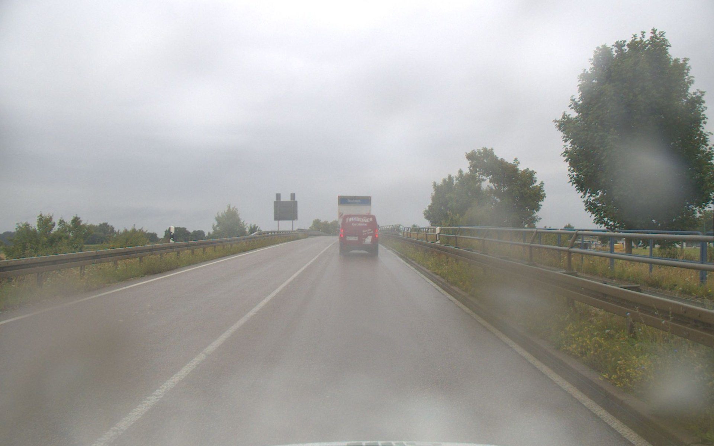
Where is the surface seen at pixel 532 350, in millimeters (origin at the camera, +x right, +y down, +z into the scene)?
(2076, 1526, 7335)

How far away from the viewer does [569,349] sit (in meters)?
6.95

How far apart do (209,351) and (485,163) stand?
105ft

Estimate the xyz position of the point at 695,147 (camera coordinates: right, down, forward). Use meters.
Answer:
(10.32, -2.13, 18.65)

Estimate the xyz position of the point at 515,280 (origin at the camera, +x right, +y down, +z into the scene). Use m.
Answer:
(3.26, 1.24, 12.86)

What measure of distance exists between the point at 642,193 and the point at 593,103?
3208 millimetres

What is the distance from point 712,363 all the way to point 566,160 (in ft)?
54.8

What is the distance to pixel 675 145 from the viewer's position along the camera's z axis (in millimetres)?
18883

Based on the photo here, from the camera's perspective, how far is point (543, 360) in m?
7.11

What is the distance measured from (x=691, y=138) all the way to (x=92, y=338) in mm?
19553

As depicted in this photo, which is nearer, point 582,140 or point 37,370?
point 37,370

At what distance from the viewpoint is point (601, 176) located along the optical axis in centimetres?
1915

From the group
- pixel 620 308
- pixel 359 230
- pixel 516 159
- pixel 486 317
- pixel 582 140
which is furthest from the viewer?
pixel 516 159

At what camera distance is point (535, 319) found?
825cm

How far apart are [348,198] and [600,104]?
1079 inches

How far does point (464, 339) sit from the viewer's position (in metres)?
7.88

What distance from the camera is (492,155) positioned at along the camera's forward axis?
123 feet

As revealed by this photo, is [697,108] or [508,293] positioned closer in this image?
[508,293]

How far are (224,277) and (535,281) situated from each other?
9542mm

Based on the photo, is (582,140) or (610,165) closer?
(610,165)

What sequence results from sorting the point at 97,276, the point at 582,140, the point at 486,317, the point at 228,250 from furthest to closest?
the point at 228,250
the point at 582,140
the point at 97,276
the point at 486,317

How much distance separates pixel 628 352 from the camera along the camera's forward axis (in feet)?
19.3

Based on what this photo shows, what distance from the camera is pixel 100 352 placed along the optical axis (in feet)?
23.1
